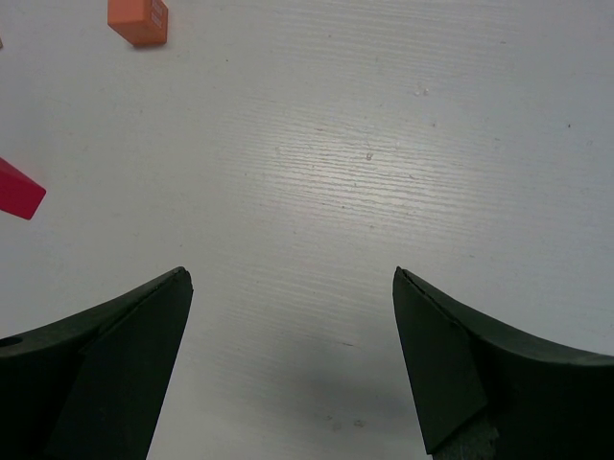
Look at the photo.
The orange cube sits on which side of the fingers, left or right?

left

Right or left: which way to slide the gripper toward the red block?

left

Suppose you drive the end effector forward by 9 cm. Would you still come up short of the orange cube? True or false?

true

